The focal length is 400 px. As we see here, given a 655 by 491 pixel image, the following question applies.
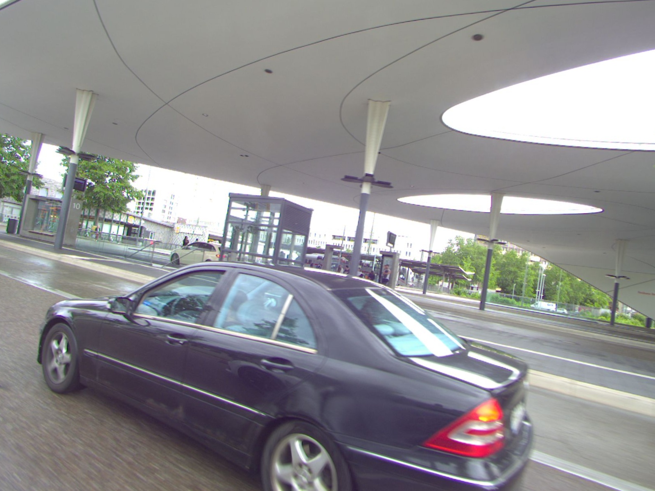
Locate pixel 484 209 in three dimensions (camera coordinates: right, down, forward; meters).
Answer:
(12.41, -2.71, 31.70)

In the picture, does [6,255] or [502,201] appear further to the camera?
[502,201]

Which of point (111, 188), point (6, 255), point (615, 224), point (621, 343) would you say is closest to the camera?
point (6, 255)

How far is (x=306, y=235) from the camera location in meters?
15.5

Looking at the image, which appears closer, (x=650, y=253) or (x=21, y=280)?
(x=21, y=280)

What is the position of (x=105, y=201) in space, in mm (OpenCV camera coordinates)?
(-25039, -4706, 46364)

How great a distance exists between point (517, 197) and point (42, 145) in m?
32.5

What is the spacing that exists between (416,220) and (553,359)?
30006mm

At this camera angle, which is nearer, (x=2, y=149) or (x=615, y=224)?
(x=615, y=224)

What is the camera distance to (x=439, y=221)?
35952 mm

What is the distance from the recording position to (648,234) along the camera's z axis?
27.3 meters

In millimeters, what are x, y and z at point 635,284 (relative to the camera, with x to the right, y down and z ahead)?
(29585, 3622, 38076)

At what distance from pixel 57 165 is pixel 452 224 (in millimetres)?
43366

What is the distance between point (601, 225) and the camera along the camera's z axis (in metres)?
27.6

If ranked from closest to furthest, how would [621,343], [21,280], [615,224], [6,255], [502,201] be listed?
[21,280]
[6,255]
[621,343]
[502,201]
[615,224]

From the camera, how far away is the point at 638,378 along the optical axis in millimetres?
7382

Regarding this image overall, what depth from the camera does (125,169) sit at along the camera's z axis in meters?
46.4

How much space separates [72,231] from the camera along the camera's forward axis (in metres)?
22.6

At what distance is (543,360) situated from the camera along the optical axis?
778cm

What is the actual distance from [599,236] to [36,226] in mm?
39382

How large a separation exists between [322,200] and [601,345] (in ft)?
80.8

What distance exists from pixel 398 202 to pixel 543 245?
16.9m

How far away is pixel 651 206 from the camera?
20889 mm
